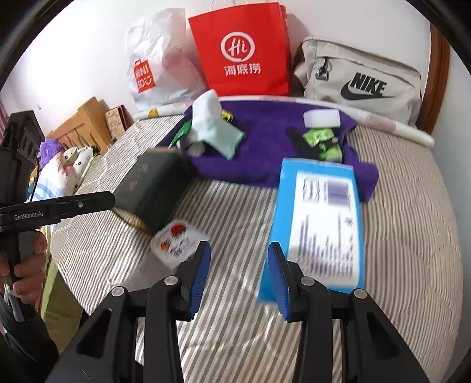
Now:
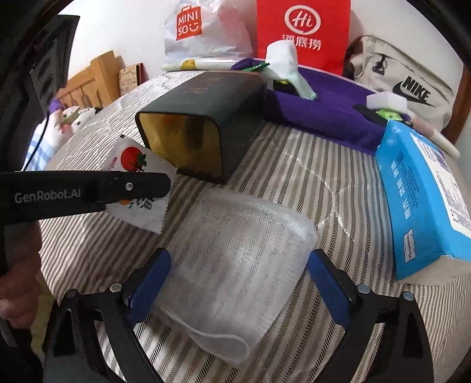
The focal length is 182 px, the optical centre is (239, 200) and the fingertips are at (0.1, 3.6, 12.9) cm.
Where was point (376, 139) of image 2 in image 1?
[277, 177]
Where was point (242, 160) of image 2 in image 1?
[171, 218]
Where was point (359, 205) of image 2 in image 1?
[246, 246]
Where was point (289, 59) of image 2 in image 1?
[207, 116]
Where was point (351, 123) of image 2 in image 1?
[252, 170]
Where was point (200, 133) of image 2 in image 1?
[135, 218]
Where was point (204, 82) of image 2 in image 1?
[139, 170]
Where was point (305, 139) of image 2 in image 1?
[220, 189]
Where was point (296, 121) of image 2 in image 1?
[212, 176]
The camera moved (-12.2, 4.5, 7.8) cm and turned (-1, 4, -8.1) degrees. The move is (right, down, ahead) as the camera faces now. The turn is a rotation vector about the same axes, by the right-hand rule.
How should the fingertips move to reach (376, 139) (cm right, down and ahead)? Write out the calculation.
Match in image 1: (277, 177)
Lens distortion: too large to triangulate
Estimated depth: about 16.0 cm
Right of the camera: about 16.2 cm
Down from the camera: about -7.2 cm
From the fingertips = (right, down, depth) - fingertips = (16.2, -7.2, 16.0) - (0.1, 3.6, 12.9) = (16.1, -10.8, 3.1) cm
Would the fingertips close on that exact spot? no
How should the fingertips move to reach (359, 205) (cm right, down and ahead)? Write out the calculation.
Match in image 1: (246, 246)
Lens distortion: too large to triangulate
Estimated depth: about 13.8 cm
Right of the camera: about 10.9 cm
Down from the camera: about 0.5 cm
From the fingertips = (right, down, depth) - fingertips = (10.9, 0.5, 13.8) - (0.1, 3.6, 12.9) = (10.8, -3.1, 0.9) cm
Would the fingertips close on that exact spot? no
